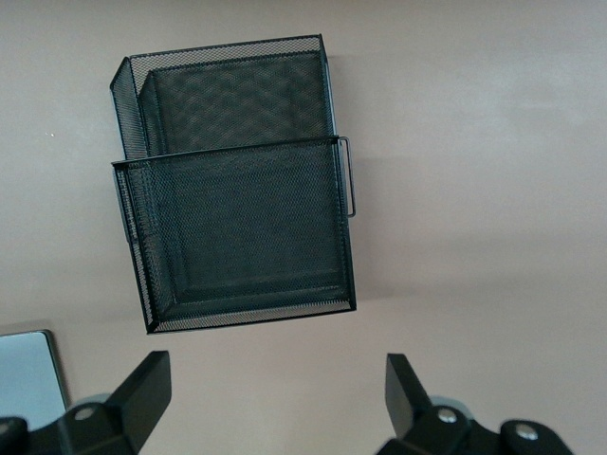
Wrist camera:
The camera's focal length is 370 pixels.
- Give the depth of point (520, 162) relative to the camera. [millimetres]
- 551 mm
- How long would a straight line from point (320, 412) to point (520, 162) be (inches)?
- 20.1 in
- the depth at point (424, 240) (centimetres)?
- 56.8 cm
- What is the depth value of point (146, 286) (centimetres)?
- 42.7 cm
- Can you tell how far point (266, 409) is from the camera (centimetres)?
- 61.0 cm
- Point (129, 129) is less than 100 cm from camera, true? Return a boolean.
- True
